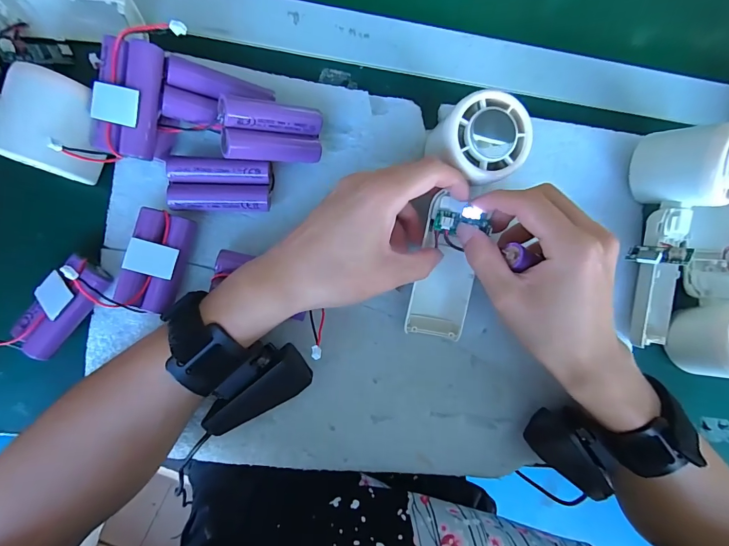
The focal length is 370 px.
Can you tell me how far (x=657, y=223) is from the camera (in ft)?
0.916

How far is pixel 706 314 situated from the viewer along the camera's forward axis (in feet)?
0.939

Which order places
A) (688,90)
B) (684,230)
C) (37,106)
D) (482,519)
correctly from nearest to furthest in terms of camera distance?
1. (37,106)
2. (482,519)
3. (684,230)
4. (688,90)

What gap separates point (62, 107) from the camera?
0.212m

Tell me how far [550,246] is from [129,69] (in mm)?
263

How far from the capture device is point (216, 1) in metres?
0.273

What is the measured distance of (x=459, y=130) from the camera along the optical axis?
23.3 centimetres

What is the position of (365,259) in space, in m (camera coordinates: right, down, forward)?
(0.001, -0.008, 0.213)

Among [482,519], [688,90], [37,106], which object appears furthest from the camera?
[688,90]

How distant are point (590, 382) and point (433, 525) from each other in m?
0.146

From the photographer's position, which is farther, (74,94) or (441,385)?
(441,385)

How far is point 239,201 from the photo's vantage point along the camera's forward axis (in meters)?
0.250

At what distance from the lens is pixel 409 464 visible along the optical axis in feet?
0.913

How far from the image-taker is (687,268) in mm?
299

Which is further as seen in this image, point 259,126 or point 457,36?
point 457,36

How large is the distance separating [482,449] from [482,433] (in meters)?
0.012

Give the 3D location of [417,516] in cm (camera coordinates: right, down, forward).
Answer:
(3.8, 17.7, 26.8)

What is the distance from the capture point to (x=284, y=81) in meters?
0.264

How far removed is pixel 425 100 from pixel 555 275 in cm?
16.6

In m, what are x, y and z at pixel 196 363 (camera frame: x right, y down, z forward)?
(-0.090, 0.049, 0.197)

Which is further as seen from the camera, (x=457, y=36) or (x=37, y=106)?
(x=457, y=36)

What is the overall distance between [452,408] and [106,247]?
277 millimetres

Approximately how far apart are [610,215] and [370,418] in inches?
9.90
